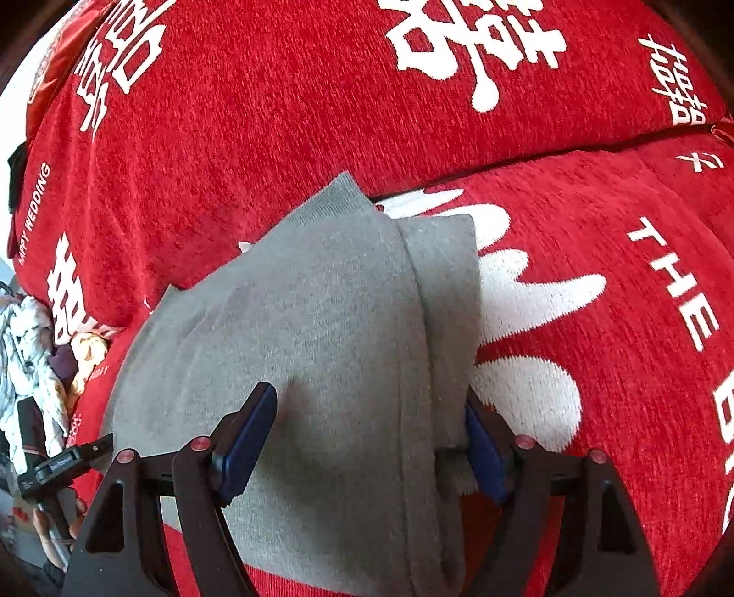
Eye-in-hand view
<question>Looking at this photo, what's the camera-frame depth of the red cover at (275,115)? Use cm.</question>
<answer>20.2 centimeters from the camera.</answer>
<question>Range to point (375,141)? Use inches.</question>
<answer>I'd estimate 8.2 inches.</answer>
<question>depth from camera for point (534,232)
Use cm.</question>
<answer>Looks like 15.2 centimeters.</answer>
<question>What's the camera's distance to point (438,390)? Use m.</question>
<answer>Its depth is about 0.110 meters.</answer>
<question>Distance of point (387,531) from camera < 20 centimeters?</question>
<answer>Yep</answer>
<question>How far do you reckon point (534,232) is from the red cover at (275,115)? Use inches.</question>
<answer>Best guess: 9.1 inches.</answer>
